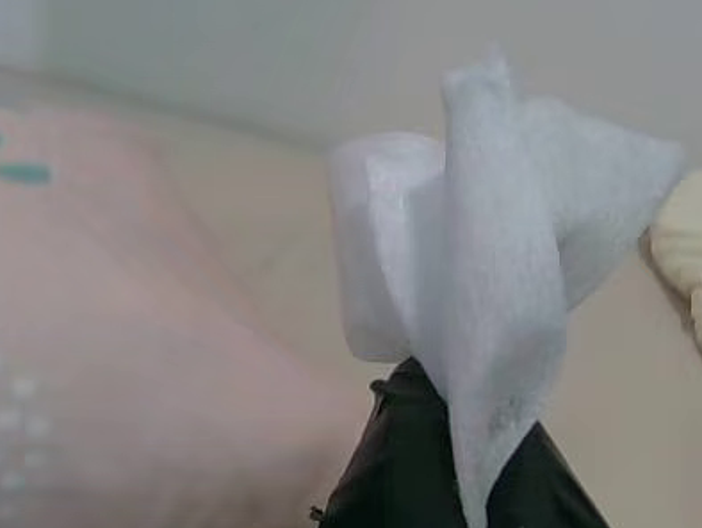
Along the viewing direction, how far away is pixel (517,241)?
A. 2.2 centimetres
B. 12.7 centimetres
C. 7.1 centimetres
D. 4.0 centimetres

C

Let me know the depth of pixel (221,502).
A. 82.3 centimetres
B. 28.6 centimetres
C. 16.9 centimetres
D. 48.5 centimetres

B

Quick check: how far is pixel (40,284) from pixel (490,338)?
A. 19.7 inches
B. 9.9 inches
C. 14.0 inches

B

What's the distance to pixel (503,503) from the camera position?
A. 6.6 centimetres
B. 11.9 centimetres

A

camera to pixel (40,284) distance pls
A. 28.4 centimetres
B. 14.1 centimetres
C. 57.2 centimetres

A

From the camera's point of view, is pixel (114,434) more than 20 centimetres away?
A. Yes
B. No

A

